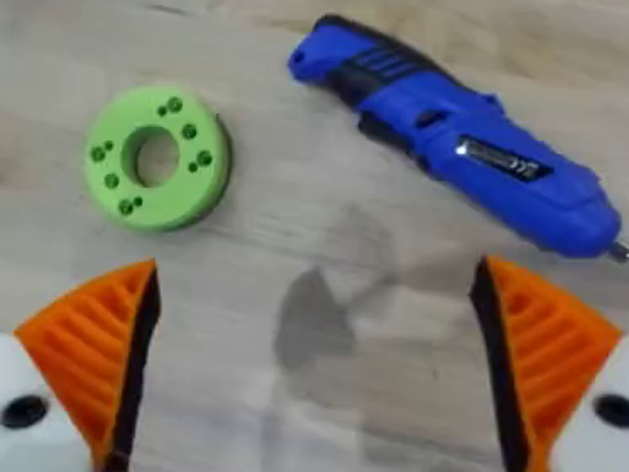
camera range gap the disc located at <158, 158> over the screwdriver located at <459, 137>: 2.6 inches
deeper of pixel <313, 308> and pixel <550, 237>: pixel <313, 308>
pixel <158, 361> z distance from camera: 15.3 inches
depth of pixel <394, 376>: 14.5 inches
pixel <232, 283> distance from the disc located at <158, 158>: 3.7 inches
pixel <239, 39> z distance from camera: 15.6 inches
